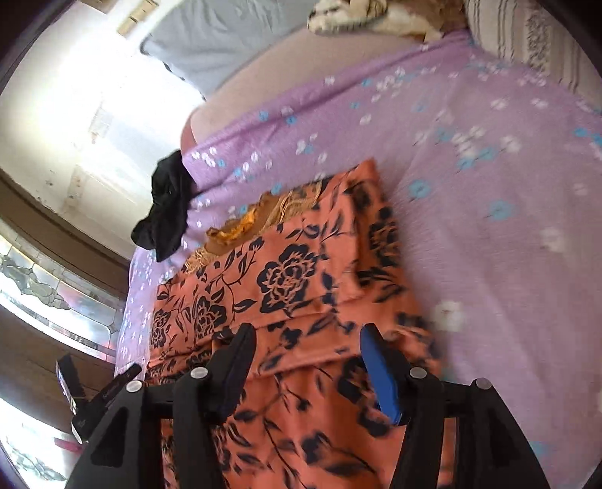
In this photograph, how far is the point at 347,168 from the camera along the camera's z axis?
11.60 inches

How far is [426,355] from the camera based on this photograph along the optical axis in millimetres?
124

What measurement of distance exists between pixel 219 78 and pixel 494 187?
68.4cm

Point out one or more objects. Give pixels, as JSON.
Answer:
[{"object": "striped pillow", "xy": [530, 38]}, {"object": "grey pillow", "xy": [224, 31]}]

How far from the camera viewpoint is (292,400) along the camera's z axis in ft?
0.511

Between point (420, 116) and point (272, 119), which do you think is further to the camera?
point (272, 119)

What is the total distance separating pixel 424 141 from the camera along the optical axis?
0.770ft

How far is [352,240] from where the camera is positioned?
0.192 metres

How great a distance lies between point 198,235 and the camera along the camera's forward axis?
480 mm

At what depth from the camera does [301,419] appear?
0.454ft

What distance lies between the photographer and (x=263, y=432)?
0.151 metres

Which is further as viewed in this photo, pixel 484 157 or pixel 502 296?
pixel 484 157

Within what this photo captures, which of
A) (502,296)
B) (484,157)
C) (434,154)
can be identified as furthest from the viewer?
(434,154)

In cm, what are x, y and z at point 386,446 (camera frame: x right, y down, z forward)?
(5.6, 13.0, 10.2)

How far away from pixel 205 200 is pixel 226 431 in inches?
19.91

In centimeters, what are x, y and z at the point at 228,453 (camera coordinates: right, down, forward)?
(-7.0, 19.3, 14.7)

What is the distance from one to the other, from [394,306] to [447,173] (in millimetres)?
147

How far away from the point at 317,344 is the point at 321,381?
0.031 meters
